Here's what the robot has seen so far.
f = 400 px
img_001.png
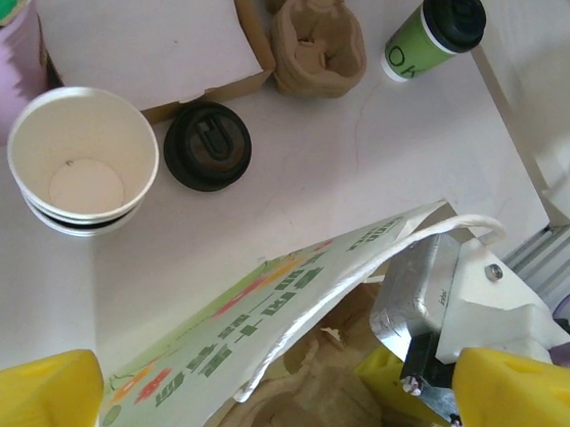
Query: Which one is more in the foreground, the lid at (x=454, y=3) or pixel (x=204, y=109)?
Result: Pixel (x=204, y=109) is the nearer one.
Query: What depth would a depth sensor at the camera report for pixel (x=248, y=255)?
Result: I'd estimate 44.3cm.
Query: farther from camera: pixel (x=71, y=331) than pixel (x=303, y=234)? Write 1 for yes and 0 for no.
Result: 0
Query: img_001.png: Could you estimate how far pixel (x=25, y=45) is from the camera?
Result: Roughly 27.0cm from the viewpoint.
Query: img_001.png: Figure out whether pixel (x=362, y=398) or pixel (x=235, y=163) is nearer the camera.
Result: Pixel (x=362, y=398) is closer.
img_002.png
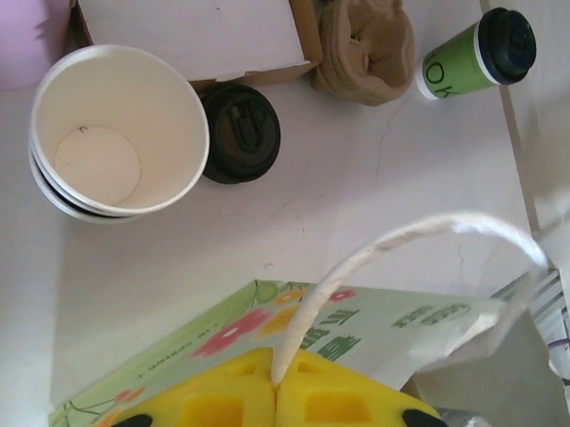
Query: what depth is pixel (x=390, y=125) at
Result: Depth: 52.3cm.
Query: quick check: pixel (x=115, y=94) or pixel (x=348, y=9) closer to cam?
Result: Pixel (x=115, y=94), by the look of it.
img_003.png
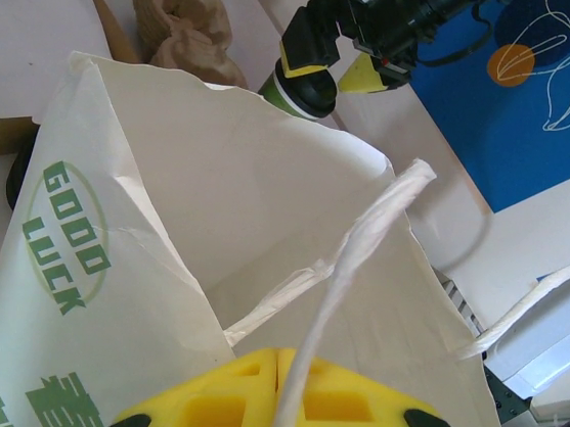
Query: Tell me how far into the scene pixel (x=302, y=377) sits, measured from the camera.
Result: Its depth is about 7.3cm.
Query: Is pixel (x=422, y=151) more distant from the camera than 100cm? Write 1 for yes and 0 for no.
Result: 0
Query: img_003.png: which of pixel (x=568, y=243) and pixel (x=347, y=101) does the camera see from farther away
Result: Pixel (x=347, y=101) is further away.
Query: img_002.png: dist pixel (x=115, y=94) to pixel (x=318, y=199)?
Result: Roughly 26.0cm.
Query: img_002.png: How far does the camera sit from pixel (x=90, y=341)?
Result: Roughly 32.0cm.
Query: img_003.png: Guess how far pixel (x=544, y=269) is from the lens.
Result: It's about 65.6cm away.
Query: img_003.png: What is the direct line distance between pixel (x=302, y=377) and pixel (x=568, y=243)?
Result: About 70.4cm apart.
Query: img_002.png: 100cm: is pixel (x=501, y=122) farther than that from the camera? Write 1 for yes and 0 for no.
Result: 0
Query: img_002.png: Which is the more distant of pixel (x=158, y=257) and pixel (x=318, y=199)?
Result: Pixel (x=318, y=199) is deeper.
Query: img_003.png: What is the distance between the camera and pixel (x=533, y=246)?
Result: It's 65.7cm away.
